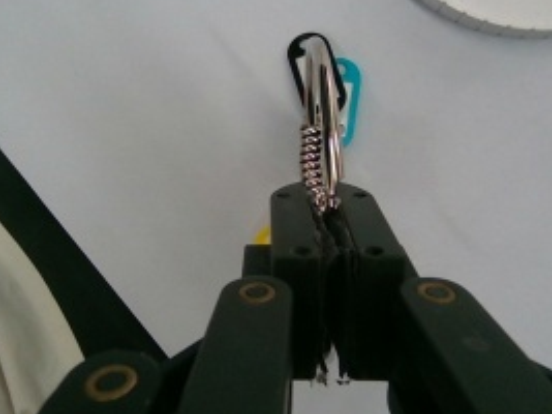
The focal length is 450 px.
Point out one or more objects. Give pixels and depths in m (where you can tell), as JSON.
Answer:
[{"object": "teal tag", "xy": [350, 92], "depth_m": 0.224}, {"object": "ring", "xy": [319, 116]}]

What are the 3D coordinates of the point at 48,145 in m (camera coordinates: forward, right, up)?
(0.263, -0.133, 0.036)

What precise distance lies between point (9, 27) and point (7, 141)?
66mm

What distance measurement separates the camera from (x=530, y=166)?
21.5 cm

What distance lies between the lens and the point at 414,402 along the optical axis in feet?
0.231

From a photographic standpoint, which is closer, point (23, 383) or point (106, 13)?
point (106, 13)

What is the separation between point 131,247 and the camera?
0.867 ft

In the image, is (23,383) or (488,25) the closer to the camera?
(488,25)

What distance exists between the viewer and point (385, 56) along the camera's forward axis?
219mm

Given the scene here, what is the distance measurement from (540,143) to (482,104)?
0.109 feet

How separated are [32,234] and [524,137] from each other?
1.142 ft

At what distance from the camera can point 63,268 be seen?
348mm

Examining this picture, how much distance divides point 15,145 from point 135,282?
0.109 m

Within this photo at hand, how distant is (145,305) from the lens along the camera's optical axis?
0.882 feet

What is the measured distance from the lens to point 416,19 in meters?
0.213

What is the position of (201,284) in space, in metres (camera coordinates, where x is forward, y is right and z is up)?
(0.260, -0.043, -0.044)

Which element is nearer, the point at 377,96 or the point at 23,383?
the point at 377,96

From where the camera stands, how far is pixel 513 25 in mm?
194
